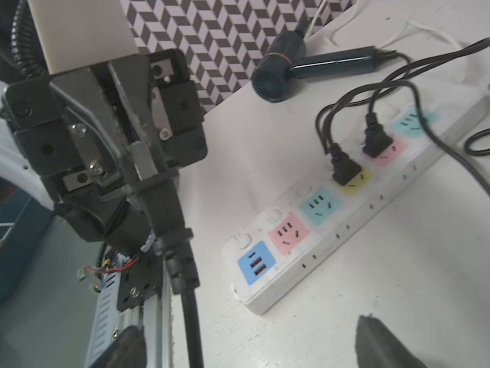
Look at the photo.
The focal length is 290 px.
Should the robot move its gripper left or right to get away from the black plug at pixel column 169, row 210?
right
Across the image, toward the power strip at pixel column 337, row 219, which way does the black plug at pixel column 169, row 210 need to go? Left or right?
right
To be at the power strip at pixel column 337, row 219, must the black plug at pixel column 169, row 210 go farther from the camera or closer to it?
farther
